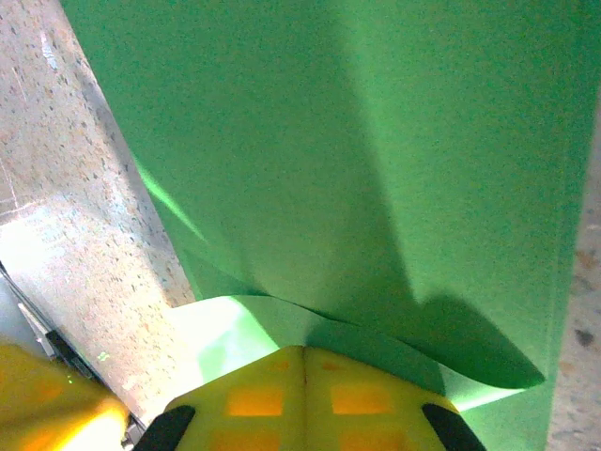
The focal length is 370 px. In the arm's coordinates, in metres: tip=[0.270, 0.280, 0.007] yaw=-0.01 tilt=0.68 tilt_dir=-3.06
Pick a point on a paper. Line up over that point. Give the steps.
Paper: at (357, 169)
Where the gripper would land: (309, 363)
Gap right in the picture ≈ 0.011 m
Gap up in the picture ≈ 0.055 m
Picture right, in the arm's axes = (cos(yaw), sin(yaw)) = (cos(-0.01), sin(-0.01)) = (1.000, -0.010)
Picture up, in the arm's axes = (-sin(yaw), cos(yaw)) = (0.010, 1.000)
Move = gap right · picture right + gap up · picture up = 0.011 · (1.000, -0.010) + 0.055 · (0.010, 1.000) = (0.012, 0.055) m
Target = tip + move = (0.270, 0.280) + (0.012, 0.055) = (0.282, 0.335) m
Distance to move = √(0.012² + 0.055²) = 0.056 m
Lined up before the move (within 0.02 m)? 0.056 ≥ 0.02, so no
